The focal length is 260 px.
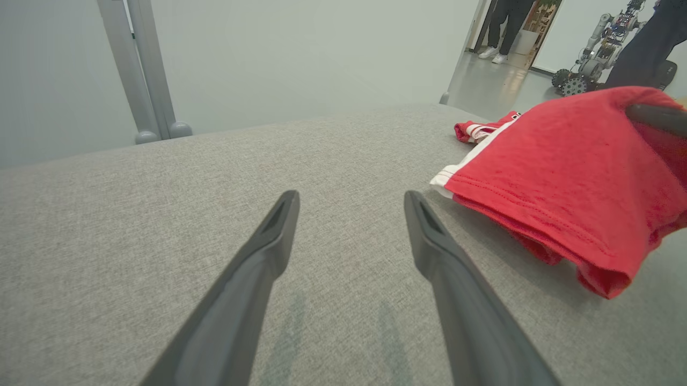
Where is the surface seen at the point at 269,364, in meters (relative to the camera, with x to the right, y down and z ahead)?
(-0.035, 0.083, 0.116)

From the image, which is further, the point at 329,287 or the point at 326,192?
the point at 326,192

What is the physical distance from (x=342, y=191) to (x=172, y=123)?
1.654ft

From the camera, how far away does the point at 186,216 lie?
0.587 ft

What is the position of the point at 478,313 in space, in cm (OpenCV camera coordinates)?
(3.1, 3.1, 6.0)

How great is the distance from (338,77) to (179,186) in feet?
2.043

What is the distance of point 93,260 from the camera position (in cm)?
14.1

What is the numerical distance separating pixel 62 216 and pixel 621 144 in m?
0.385

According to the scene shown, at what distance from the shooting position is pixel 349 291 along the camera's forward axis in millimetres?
151

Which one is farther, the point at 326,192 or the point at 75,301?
the point at 326,192

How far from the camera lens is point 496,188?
19.4cm

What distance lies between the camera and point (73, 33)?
381mm

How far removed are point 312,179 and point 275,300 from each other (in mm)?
117

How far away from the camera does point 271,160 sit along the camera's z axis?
0.256m

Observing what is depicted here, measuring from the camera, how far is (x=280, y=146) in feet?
0.933

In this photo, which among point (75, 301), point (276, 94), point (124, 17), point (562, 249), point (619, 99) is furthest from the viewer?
point (276, 94)

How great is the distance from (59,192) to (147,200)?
0.070m

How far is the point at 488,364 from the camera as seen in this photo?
2.03 inches

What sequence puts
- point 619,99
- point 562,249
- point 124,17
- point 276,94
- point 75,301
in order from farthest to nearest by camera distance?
point 276,94
point 124,17
point 619,99
point 562,249
point 75,301

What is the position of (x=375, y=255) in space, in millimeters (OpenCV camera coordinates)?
(20, 50, 175)

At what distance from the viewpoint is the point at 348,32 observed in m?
0.681

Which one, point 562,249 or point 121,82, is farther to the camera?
point 121,82

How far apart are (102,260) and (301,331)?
12.0cm
